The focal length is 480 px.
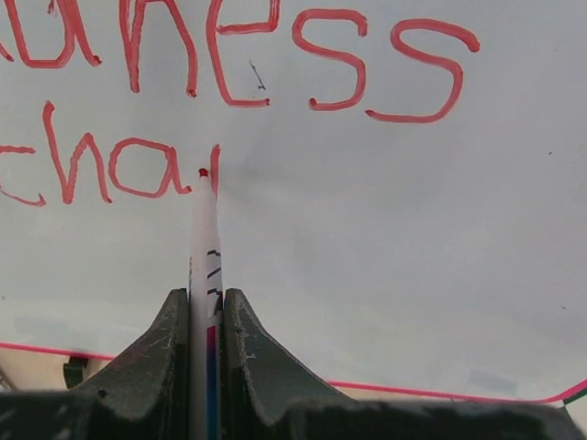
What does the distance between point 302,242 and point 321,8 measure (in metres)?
0.104

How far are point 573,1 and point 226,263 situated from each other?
156 mm

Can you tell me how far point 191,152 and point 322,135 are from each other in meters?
0.047

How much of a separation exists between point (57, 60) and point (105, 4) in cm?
2.6

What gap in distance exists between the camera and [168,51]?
0.142 m

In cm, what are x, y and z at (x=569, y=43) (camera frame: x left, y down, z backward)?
(-7.6, -4.9, -14.7)

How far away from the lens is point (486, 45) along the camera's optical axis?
0.146 metres

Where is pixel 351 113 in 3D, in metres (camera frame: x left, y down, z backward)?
(-0.018, -0.035, -0.162)

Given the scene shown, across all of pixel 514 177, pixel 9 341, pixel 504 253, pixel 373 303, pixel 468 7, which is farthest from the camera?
pixel 9 341

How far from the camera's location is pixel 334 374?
1.044ft

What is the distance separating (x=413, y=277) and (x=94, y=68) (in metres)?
0.165

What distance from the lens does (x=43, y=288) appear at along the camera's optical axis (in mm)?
241

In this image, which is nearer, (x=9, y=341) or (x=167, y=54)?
(x=167, y=54)

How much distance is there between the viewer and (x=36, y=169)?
177 mm

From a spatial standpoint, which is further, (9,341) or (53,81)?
(9,341)

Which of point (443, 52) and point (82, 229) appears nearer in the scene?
point (443, 52)

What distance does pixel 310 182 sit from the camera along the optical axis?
18.5 centimetres

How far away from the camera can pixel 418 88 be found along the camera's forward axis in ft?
0.511

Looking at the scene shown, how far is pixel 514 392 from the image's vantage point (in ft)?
1.114

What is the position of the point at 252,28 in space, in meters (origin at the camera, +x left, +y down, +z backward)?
(0.012, -0.055, -0.138)

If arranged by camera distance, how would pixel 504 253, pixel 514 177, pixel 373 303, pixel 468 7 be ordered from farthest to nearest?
pixel 373 303, pixel 504 253, pixel 514 177, pixel 468 7

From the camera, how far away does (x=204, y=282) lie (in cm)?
13.6

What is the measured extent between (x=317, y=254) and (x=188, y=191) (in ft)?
0.219
